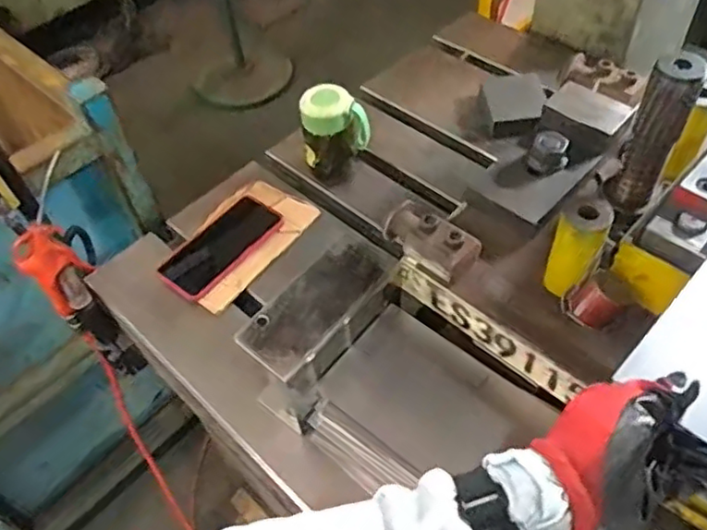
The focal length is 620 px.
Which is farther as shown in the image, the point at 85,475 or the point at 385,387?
the point at 85,475

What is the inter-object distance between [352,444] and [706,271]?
360 mm

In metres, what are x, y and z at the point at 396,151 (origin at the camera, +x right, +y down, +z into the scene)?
(0.059, -0.156, 0.860)

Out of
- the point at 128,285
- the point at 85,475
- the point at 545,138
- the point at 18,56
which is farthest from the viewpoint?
the point at 85,475

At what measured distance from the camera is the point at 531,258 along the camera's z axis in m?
0.608

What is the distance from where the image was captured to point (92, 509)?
1539 millimetres

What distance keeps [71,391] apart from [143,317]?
0.597 meters

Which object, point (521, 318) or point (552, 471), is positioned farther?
point (521, 318)

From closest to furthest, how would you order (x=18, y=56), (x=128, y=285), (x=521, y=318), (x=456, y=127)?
(x=521, y=318)
(x=128, y=285)
(x=456, y=127)
(x=18, y=56)

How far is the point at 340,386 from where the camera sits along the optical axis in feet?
2.004

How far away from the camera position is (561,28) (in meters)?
1.020

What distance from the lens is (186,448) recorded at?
170.9 centimetres

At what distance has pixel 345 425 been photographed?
2.041 ft

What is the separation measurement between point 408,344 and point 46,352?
0.890 metres

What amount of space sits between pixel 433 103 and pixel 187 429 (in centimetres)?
116.4

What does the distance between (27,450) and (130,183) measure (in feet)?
2.076

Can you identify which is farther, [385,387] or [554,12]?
[554,12]

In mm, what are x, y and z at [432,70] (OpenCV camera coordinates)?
(132, -324, 1040)

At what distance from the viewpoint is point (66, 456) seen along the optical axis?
140.4 centimetres

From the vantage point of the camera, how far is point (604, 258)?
548mm

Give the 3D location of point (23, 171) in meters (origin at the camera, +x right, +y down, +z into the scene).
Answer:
(-0.480, -0.137, 0.908)

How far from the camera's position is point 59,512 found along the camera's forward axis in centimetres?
147.5

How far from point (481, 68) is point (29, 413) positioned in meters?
1.053
